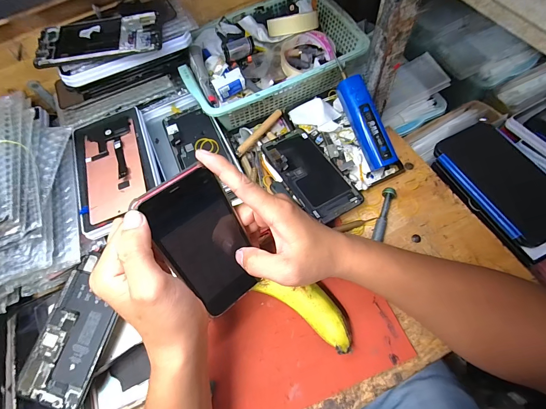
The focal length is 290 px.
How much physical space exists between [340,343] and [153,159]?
31.9cm

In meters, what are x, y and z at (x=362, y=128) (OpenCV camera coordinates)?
(0.121, -0.103, 0.393)

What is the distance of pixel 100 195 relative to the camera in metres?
0.36

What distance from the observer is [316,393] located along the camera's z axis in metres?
0.30

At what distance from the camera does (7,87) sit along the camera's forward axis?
0.42 m

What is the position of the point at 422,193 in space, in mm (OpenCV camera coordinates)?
(202, -14, 389)

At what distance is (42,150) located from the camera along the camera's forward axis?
13.95 inches

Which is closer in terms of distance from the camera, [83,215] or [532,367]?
[532,367]

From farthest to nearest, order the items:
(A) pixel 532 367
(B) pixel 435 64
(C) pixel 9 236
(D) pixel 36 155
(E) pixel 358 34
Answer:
(B) pixel 435 64
(E) pixel 358 34
(D) pixel 36 155
(C) pixel 9 236
(A) pixel 532 367

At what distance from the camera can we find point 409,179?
399 millimetres

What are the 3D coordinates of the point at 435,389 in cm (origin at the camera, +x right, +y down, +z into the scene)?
(24.8, 28.3, 44.1)

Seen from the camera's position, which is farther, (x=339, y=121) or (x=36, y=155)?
(x=339, y=121)

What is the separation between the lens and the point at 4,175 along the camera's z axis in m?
0.30

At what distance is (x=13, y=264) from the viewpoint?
1.000ft

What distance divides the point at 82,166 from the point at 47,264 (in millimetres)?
134

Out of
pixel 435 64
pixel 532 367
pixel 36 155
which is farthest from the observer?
pixel 435 64

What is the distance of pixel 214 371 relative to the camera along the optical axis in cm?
31.9

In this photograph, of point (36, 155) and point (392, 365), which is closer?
point (392, 365)

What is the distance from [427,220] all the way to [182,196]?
305 mm

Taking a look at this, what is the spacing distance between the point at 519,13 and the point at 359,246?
0.23m

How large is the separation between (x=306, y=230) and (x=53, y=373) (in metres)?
0.31

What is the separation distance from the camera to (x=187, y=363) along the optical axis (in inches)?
8.95

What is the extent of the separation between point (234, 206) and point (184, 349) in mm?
129
